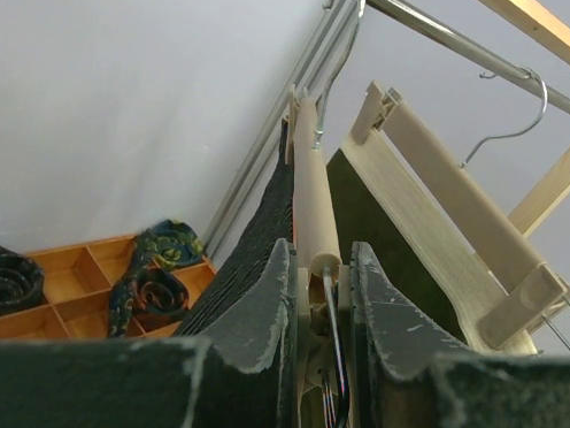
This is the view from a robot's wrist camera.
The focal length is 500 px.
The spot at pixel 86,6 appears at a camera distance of 20.0 in.
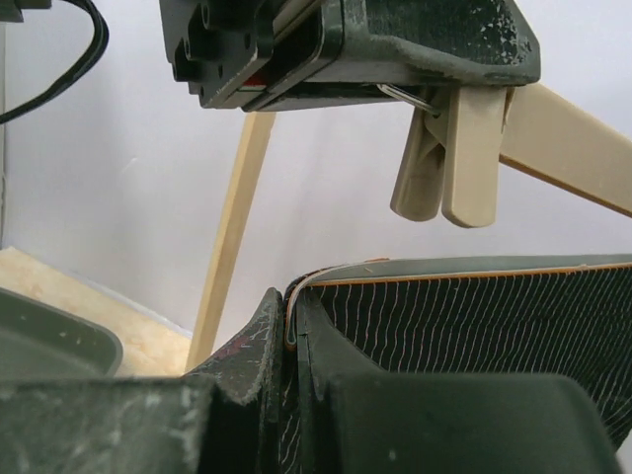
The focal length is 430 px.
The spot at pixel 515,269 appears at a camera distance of 7.4 in.
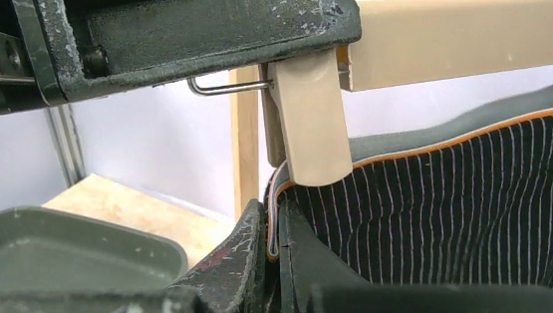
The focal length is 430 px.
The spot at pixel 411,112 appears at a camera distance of 20.6 in.
